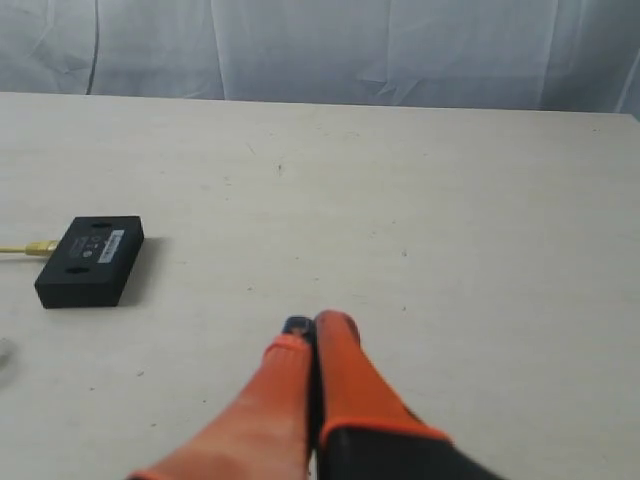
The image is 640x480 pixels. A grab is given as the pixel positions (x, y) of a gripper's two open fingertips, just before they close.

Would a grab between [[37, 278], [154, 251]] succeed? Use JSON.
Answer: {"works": true}

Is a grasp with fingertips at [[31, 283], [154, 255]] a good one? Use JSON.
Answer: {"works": true}

